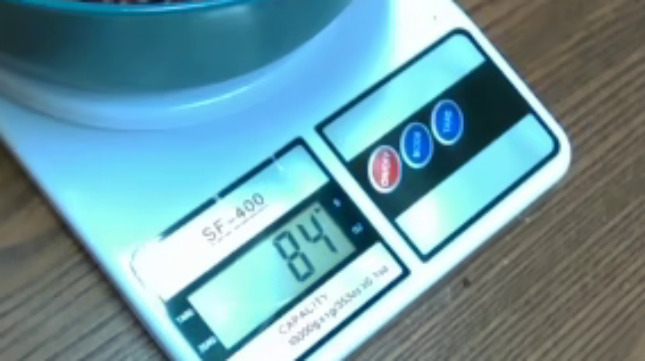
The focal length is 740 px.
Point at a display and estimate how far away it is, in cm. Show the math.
Position in the image: (296, 255)
Edge pixels: (205, 323), (335, 224)
Span in the image = sqrt((335 - 205)^2 + (323 - 224)^2) = 163 px
Actual span: about 5.1 cm
Depth = focal length * actual span / span in the image = 740 * 5.1 / 163 = 23.2 cm
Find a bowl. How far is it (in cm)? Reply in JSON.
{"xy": [98, 46], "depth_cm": 16.9}
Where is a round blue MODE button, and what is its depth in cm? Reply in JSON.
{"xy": [446, 112], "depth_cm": 24.6}
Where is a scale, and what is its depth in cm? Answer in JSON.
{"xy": [275, 198], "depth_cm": 22.9}
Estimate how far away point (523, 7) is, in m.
0.287
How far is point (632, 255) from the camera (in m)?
0.256
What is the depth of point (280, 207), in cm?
22.9
